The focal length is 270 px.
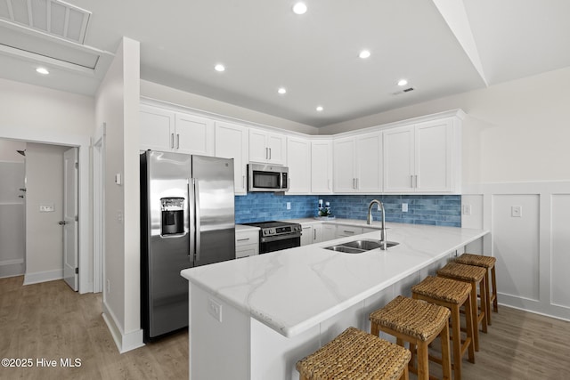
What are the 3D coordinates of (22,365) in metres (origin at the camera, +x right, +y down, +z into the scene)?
(-2.03, 1.36, 2.10)

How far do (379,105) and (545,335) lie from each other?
3127 millimetres

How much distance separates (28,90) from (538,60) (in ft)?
18.6

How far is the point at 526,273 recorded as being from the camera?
9.92ft

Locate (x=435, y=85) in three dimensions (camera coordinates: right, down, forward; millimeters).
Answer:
(1788, -1242, 3232)

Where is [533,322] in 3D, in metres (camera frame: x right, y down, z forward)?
(2.50, 1.34, 2.73)

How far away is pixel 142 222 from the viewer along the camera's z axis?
2.46m

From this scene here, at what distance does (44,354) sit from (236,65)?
3.06m

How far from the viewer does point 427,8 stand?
1885 mm

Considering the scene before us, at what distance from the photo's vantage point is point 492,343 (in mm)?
2367

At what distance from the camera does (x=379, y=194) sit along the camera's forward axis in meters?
4.07

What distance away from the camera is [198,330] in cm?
146

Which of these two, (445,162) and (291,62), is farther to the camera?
(445,162)

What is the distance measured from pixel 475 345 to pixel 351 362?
186 centimetres

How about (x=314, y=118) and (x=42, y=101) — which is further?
(x=314, y=118)

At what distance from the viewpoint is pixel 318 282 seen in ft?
4.37

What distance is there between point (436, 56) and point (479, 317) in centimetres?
243

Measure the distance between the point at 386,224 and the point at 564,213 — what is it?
180 cm

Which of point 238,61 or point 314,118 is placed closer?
point 238,61

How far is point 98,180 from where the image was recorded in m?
3.69

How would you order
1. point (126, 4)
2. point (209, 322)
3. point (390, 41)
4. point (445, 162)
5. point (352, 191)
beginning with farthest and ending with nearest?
point (352, 191)
point (445, 162)
point (390, 41)
point (126, 4)
point (209, 322)

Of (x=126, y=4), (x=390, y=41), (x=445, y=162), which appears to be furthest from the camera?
(x=445, y=162)

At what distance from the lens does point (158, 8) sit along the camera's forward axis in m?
1.93
